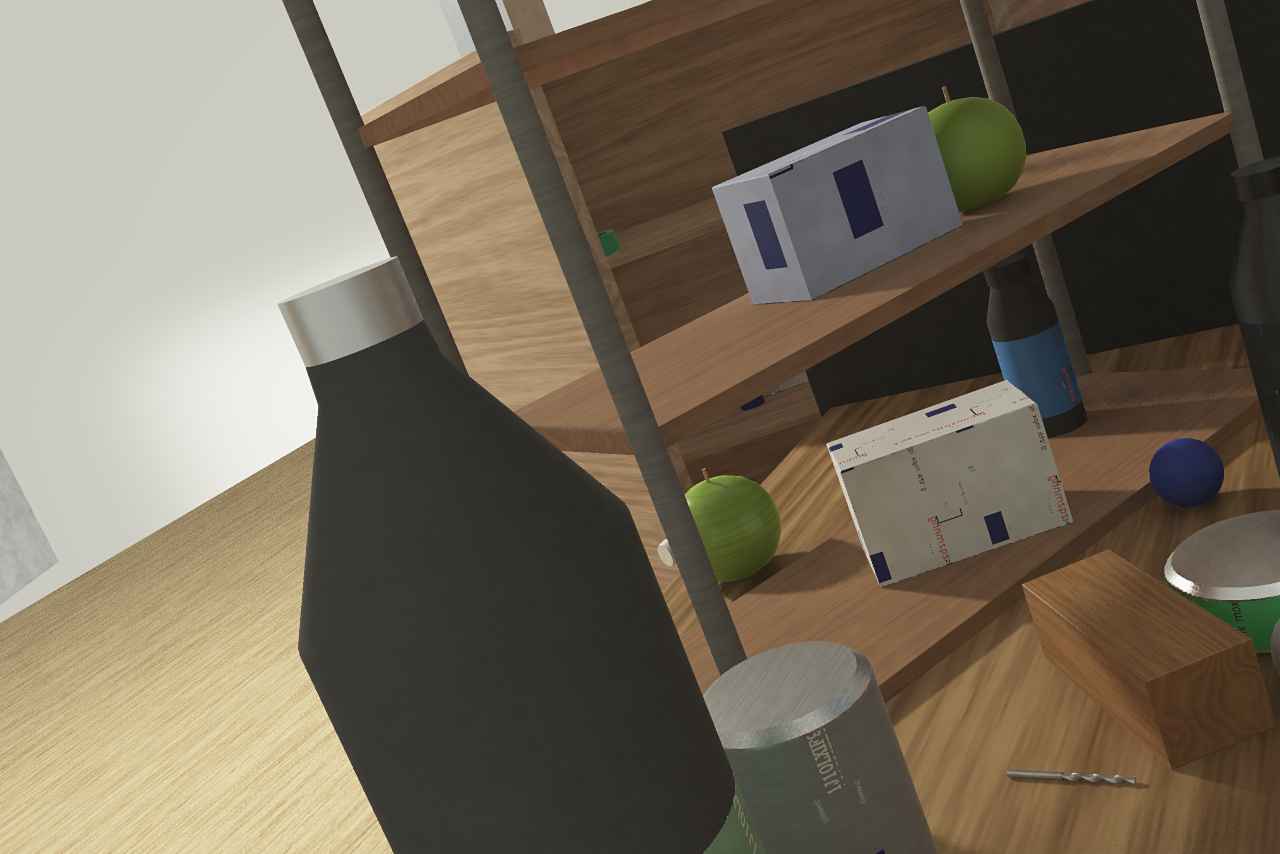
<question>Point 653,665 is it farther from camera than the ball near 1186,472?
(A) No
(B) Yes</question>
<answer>A</answer>
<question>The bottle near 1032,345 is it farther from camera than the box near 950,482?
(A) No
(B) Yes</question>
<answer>B</answer>
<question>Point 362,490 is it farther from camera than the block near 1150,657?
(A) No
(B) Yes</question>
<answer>A</answer>
